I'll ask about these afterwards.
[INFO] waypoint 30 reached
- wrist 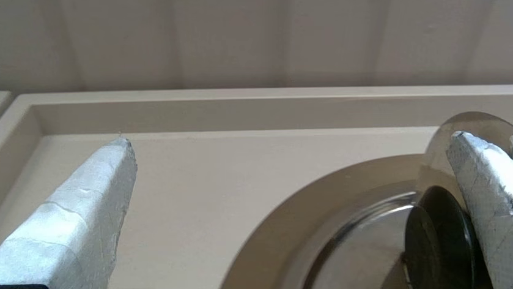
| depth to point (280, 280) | 0.174 m. |
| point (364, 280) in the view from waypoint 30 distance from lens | 0.178 m. |
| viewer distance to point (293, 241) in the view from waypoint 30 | 0.192 m. |
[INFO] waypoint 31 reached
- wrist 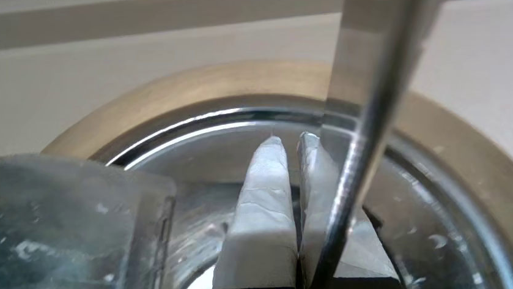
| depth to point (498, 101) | 0.231 m. |
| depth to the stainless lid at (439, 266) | 0.181 m. |
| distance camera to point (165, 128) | 0.225 m. |
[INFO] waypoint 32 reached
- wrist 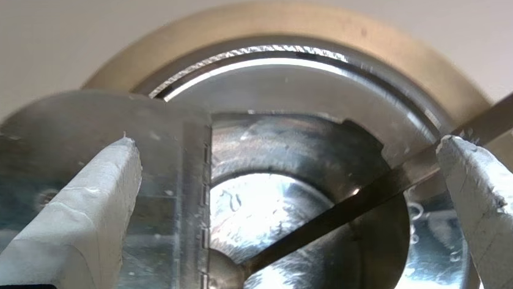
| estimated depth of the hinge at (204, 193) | 0.230 m. |
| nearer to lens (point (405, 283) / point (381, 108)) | Point (405, 283). |
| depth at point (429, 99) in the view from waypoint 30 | 0.317 m. |
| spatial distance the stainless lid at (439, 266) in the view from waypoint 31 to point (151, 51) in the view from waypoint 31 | 0.215 m. |
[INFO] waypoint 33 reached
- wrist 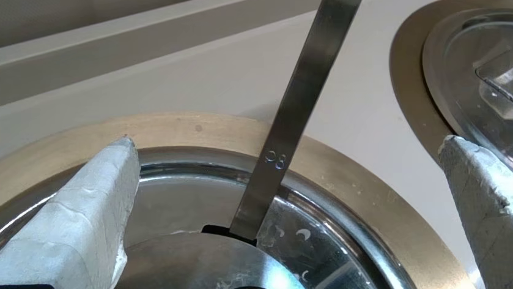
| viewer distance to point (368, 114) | 0.288 m. |
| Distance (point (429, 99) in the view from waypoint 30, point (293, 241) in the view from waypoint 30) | 0.191 m. |
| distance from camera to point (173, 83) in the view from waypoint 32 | 0.254 m. |
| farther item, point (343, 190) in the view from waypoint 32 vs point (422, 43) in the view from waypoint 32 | Point (422, 43) in the view from waypoint 32. |
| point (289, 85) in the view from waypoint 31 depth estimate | 0.237 m. |
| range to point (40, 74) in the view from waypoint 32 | 0.258 m. |
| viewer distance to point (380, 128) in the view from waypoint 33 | 0.281 m. |
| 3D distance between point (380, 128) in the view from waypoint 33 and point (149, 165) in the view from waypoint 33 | 0.160 m. |
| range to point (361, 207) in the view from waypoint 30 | 0.209 m. |
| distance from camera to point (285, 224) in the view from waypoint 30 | 0.200 m. |
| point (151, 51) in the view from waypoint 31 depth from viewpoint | 0.269 m. |
